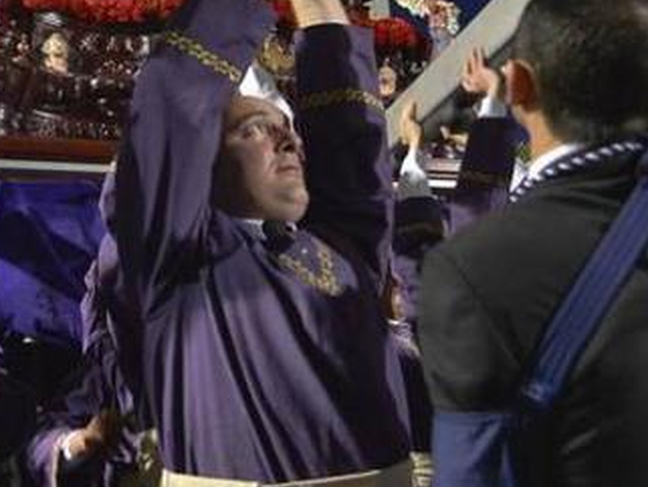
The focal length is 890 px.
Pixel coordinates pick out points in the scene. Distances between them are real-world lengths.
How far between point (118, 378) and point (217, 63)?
144 centimetres

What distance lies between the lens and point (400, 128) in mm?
3826

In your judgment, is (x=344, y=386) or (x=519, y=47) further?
(x=344, y=386)

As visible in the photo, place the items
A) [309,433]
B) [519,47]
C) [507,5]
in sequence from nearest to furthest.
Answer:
[519,47], [309,433], [507,5]

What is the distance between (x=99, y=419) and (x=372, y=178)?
1.27m

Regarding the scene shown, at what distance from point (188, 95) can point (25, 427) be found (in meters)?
1.21

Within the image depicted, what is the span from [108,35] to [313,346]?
3.83 m

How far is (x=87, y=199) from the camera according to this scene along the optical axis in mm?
4973

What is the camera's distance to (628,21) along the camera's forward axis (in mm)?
1497

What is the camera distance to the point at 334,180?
2469mm

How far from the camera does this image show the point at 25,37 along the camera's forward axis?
17.4 feet

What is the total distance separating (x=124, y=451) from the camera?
316 centimetres

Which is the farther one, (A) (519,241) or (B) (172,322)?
(B) (172,322)

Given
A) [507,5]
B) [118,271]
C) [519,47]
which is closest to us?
[519,47]

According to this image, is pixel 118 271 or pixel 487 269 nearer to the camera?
pixel 487 269

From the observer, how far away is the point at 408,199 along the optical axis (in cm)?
380

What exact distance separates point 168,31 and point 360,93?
58 cm

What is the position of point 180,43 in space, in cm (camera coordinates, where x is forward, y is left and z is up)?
(208, 35, 48)

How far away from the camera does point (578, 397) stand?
52.8 inches

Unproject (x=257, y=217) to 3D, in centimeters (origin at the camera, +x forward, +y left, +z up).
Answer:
(225, 17, 7)

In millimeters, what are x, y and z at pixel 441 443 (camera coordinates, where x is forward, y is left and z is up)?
(1424, -176, -306)

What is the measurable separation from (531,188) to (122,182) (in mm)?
979

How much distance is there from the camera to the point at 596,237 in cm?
139
